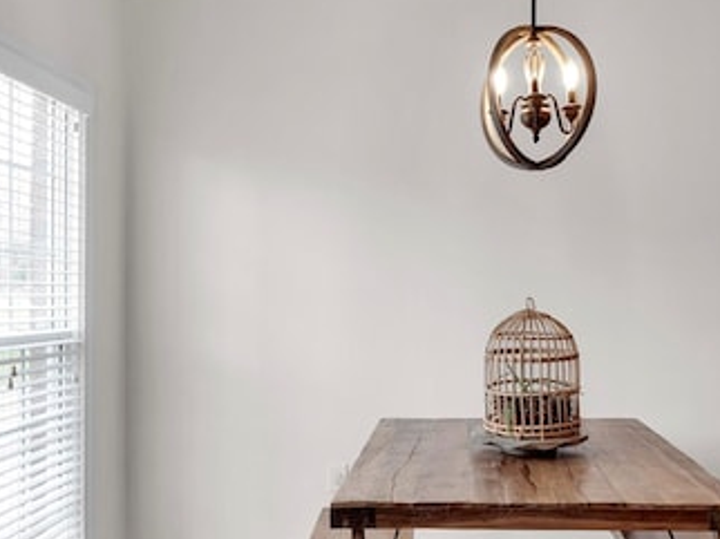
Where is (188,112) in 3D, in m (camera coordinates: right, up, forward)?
(-0.72, 0.68, 3.88)

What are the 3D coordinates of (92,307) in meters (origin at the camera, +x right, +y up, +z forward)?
(-1.04, -0.15, 3.59)

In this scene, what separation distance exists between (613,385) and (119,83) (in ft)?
8.16

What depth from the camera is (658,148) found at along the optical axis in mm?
3643

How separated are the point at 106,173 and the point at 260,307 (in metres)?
0.84

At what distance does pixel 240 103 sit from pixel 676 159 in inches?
74.8

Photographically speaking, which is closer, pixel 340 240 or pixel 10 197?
pixel 10 197

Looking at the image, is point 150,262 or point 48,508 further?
point 150,262

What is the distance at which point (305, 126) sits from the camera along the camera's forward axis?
3813mm

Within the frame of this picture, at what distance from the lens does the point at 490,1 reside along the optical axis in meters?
3.73

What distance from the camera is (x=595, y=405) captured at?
368 centimetres

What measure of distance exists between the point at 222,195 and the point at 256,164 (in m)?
0.20

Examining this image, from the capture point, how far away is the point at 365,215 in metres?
3.78

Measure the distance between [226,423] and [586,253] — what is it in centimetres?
172

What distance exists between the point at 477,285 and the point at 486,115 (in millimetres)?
1418

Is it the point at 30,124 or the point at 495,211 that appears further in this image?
the point at 495,211

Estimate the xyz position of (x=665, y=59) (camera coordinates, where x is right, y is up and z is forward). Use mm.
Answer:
(1325, 913, 3646)

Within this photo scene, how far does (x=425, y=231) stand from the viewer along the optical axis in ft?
12.3

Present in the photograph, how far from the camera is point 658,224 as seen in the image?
143 inches

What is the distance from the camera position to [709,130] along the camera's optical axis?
11.9 ft

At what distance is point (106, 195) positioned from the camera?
374 centimetres
